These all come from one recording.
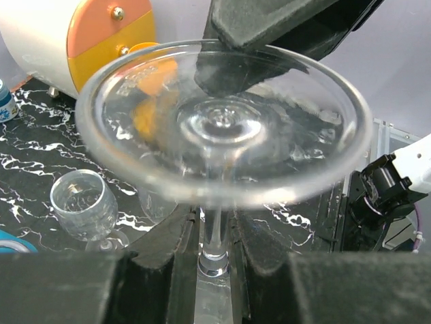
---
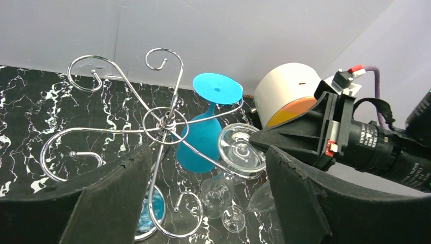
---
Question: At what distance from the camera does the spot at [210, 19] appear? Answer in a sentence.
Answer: The distance between the camera and the spot at [210, 19] comes out to 0.645 m.

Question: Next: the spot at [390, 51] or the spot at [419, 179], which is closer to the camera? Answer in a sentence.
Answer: Between the spot at [419, 179] and the spot at [390, 51], the nearer to the camera turns out to be the spot at [419, 179].

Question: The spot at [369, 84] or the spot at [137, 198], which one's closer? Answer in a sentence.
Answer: In the depth comparison of the spot at [137, 198] and the spot at [369, 84], the closer one is the spot at [137, 198].

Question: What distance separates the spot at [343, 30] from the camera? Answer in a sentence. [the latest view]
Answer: The estimated depth of the spot at [343, 30] from the camera is 0.768 m.

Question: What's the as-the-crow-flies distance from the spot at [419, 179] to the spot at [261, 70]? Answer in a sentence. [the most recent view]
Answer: The spot at [419, 179] and the spot at [261, 70] sit about 0.681 m from each other.

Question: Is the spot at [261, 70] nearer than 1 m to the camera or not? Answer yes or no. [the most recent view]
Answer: Yes

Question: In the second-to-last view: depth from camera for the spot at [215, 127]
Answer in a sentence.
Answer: As far as I can tell, the spot at [215, 127] is 0.071 m from the camera.

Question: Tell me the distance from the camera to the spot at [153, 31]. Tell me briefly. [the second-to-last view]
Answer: The spot at [153, 31] sits 0.622 m from the camera.

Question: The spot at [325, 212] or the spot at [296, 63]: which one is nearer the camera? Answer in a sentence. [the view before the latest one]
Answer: Weighing the spot at [325, 212] against the spot at [296, 63] for camera distance, the nearer is the spot at [296, 63].

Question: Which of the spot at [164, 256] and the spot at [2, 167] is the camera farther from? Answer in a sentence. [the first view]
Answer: As for the spot at [164, 256] and the spot at [2, 167], the farther away is the spot at [2, 167].

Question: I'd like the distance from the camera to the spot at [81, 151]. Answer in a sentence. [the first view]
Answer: The estimated depth of the spot at [81, 151] from the camera is 0.579 m.

